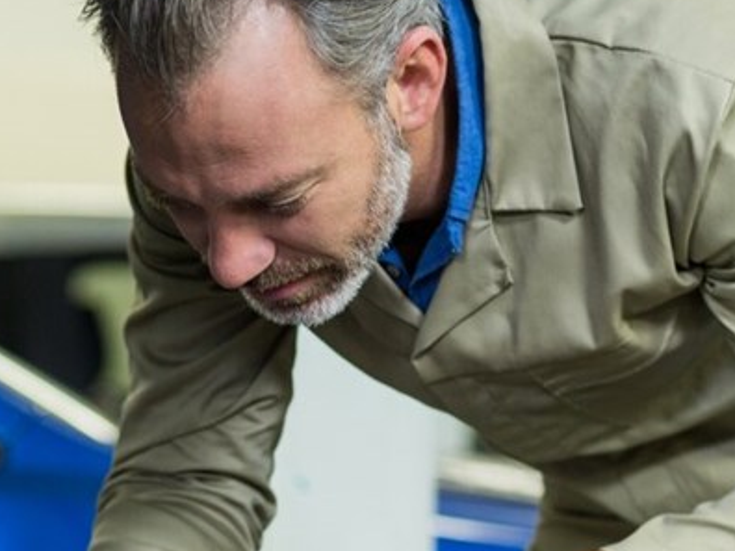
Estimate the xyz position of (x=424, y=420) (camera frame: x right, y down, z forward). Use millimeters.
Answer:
(74, 191, 3170)

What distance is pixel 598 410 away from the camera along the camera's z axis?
2.37 metres

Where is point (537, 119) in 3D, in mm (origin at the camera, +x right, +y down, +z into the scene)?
(149, -137, 2154)

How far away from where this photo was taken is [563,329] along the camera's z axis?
2217 mm

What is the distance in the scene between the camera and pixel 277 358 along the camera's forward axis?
251 centimetres

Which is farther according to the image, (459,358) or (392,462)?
(392,462)

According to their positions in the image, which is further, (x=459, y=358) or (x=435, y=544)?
(x=435, y=544)

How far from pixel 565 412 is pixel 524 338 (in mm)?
164

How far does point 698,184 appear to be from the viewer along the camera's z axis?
2082 millimetres

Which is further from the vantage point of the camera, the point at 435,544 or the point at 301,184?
the point at 435,544

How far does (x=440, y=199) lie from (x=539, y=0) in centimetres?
20

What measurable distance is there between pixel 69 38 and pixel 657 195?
6.21 m

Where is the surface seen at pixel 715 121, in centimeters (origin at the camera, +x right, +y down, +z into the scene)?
(29, -13, 206)

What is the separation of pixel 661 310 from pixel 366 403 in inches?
36.2

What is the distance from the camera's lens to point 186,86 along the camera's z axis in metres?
1.95

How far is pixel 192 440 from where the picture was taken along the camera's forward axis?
2466 millimetres

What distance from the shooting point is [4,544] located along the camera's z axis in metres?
3.08

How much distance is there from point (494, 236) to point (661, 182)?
166 millimetres

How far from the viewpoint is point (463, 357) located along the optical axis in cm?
226

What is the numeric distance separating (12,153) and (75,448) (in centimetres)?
518

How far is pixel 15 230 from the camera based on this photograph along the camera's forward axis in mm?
4821
